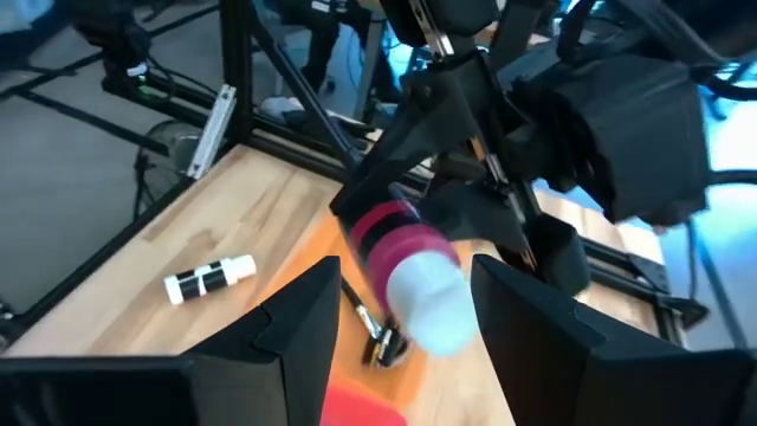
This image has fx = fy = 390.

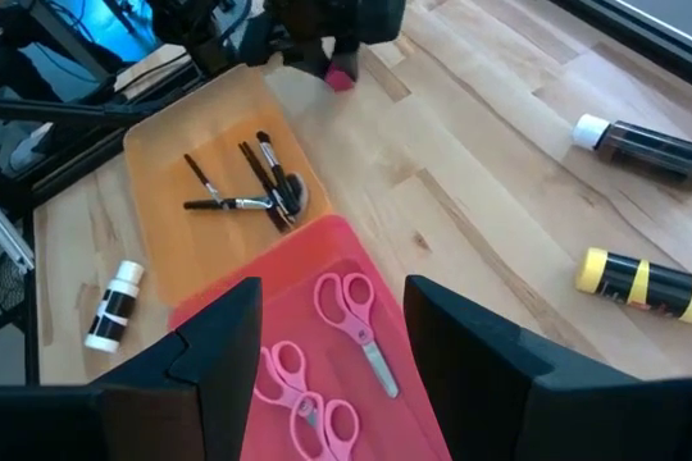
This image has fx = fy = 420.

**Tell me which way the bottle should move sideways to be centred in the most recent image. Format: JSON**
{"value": "left"}

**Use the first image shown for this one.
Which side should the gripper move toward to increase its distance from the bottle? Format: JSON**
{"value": "right"}

